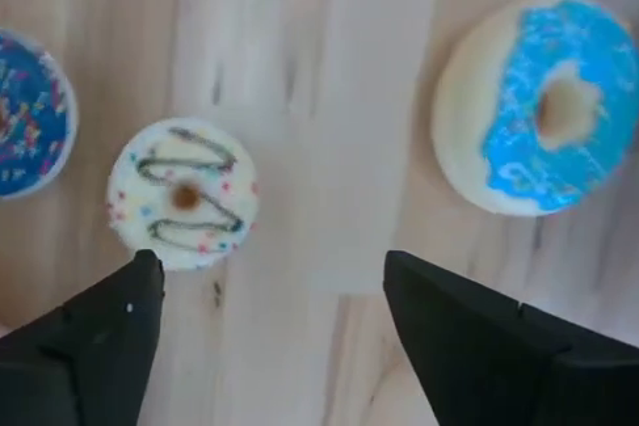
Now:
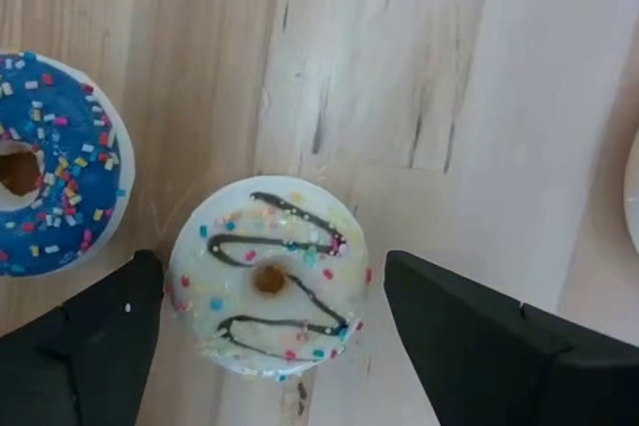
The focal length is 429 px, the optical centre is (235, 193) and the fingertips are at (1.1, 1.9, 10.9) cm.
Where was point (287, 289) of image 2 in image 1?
[197, 199]
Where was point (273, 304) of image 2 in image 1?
[188, 211]
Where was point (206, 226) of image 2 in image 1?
[135, 153]
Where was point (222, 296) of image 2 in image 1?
[149, 205]
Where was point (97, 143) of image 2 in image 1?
[51, 92]
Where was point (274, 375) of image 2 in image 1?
[193, 266]
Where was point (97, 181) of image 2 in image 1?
[52, 120]
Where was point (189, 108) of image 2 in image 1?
[117, 68]
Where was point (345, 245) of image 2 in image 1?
[237, 164]
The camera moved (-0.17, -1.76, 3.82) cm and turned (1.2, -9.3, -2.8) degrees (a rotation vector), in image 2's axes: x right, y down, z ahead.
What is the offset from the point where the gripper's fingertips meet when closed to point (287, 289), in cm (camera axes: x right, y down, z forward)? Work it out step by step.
In image 1: (197, 199)
Lens distortion: small
With the camera's turn undone = (197, 199) rotated by (-1.2, 9.3, 2.8) degrees = (266, 208)
Disparity in y = 208 − 289 = -81 px
Pixels from centre = 208 − 193 = 15 px
Depth = (focal length × move down − pixels from centre × move ahead) ÷ disparity = (429 × (-1.76) − 15 × 3.82) ÷ (-81) = (-755.04 − 57.3) ÷ (-81) = -812.34 ÷ (-81) = 10.0 cm
Right of the camera = (x − centre x) × depth ÷ focal length = (287 − 235) × 10.0 ÷ 429 = 1.2 cm
Down from the camera = (y − centre y) × depth ÷ focal length = (289 − 193) × 10.0 ÷ 429 = 2.2 cm
Offset = (right, down, depth) − fingertips = (1.2, 2.2, 10.0) − (1.1, 1.9, 10.9) = (0.1, 0.3, -0.9) cm
Between the fingers? yes
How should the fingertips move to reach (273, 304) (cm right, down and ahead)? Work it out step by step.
In image 1: (188, 211)
Lens distortion: small
With the camera's turn undone = (188, 211) rotated by (-1.2, 9.3, 2.8) degrees = (257, 219)
Disparity in y = 219 − 304 = -85 px
Pixels from centre = 219 − 193 = 26 px
Depth = (focal length × move down − pixels from centre × move ahead) ÷ disparity = (429 × (-1.76) − 26 × 3.82) ÷ (-85) = (-755.04 − 99.32) ÷ (-85) = -854.36 ÷ (-85) = 10.1 cm
Right of the camera = (x − centre x) × depth ÷ focal length = (273 − 235) × 10.1 ÷ 429 = 0.9 cm
Down from the camera = (y − centre y) × depth ÷ focal length = (304 − 193) × 10.1 ÷ 429 = 2.6 cm
Offset = (right, down, depth) − fingertips = (0.9, 2.6, 10.1) − (1.1, 1.9, 10.9) = (-0.2, 0.7, -0.8) cm
Between the fingers? yes
